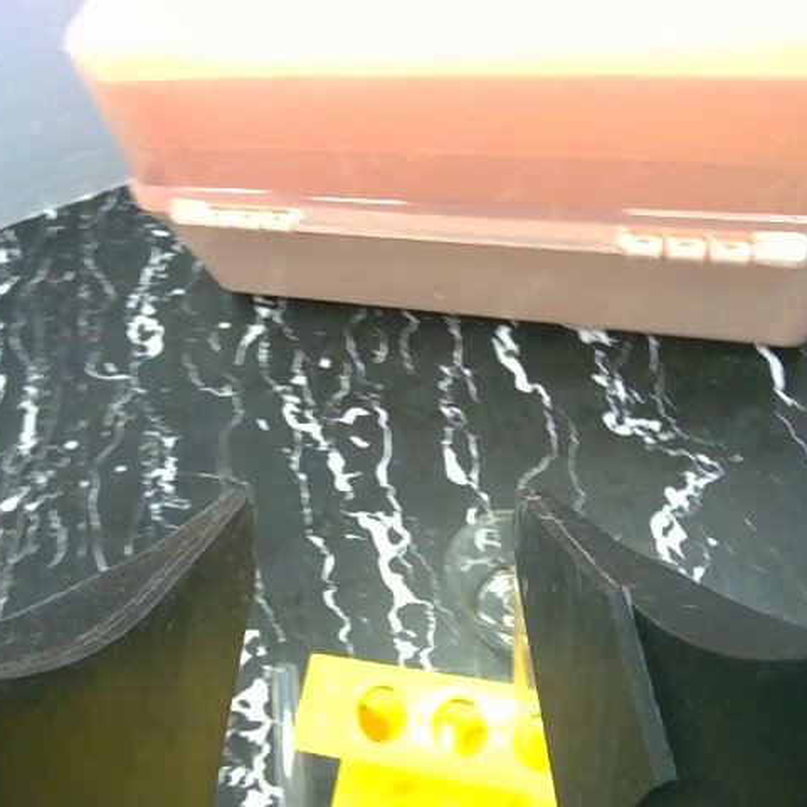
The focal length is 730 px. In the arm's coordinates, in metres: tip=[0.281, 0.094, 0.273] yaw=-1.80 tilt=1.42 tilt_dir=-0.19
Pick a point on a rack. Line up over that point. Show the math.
Rack: pixel (437, 723)
Spot straight below the gripper: (496, 705)
Error right in the image: about -0.015 m
Error up in the image: about -0.020 m
Image right, in the arm's axes = (cos(yaw), sin(yaw)) = (cos(-1.80), sin(-1.80)) = (-0.227, -0.974)
Image up, in the arm's axes = (-sin(yaw), cos(yaw)) = (0.974, -0.227)
Move = error right * image right + error up * image up = -0.015 * (-0.227, -0.974) + (-0.020) * (0.974, -0.227) = (-0.016, 0.019) m
Goal = tip + move = (0.281, 0.094) + (-0.016, 0.019) = (0.265, 0.113) m
Distance to move = sqrt((-0.016)^2 + 0.019^2) = 0.025 m
Lined up before the move (within 0.02 m)? 0.025 >= 0.02, so no
